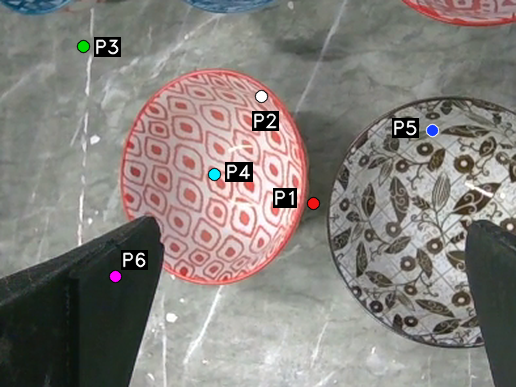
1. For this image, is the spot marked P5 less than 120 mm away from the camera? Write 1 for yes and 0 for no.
0
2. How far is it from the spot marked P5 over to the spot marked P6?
Approximately 188 mm.
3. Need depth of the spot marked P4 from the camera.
Approximately 339 mm.
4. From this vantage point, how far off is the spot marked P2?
Approximately 284 mm.
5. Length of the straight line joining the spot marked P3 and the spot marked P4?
Approximately 154 mm.
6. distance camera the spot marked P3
Approximately 400 mm.
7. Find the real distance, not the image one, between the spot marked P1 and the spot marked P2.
Approximately 77 mm.
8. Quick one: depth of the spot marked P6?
Approximately 122 mm.
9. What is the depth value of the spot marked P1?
Approximately 321 mm.
